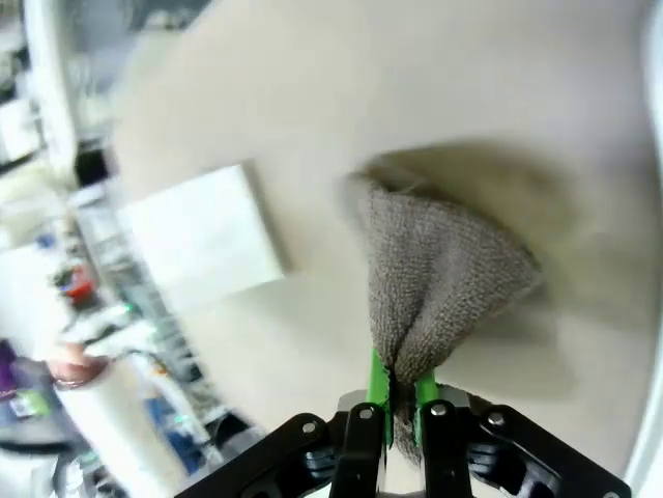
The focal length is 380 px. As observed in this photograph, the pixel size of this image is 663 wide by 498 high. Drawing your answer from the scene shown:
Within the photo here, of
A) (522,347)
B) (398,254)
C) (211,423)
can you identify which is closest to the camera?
(398,254)

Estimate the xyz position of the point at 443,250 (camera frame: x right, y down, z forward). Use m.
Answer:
(0.042, -0.003, 0.130)

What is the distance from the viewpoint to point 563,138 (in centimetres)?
13.1

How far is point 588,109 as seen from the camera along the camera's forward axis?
0.117 metres

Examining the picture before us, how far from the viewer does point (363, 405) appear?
0.341ft

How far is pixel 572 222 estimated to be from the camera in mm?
141

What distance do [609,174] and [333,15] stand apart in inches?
6.40

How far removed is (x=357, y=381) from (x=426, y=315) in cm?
21.7

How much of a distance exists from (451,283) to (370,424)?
0.058 meters

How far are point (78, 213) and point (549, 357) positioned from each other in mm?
2023

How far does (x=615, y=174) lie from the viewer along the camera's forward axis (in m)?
0.119

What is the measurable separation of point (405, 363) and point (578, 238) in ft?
0.324

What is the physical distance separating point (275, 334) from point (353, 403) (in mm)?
311

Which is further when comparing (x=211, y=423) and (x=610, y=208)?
(x=211, y=423)

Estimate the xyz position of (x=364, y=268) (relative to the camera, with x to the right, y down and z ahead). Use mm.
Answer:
(26, 5, 257)

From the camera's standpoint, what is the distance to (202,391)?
2.066m

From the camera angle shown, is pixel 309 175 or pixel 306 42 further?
pixel 309 175

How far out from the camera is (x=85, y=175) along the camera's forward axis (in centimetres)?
165.8

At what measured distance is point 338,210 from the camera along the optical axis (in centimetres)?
25.1

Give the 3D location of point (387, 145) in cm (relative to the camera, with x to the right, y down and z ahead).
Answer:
(3.4, -6.3, 20.0)

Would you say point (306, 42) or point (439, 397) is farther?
point (306, 42)

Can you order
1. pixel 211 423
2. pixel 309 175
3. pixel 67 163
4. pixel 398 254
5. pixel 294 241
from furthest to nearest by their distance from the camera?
pixel 211 423 → pixel 67 163 → pixel 294 241 → pixel 309 175 → pixel 398 254

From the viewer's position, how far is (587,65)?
0.356ft
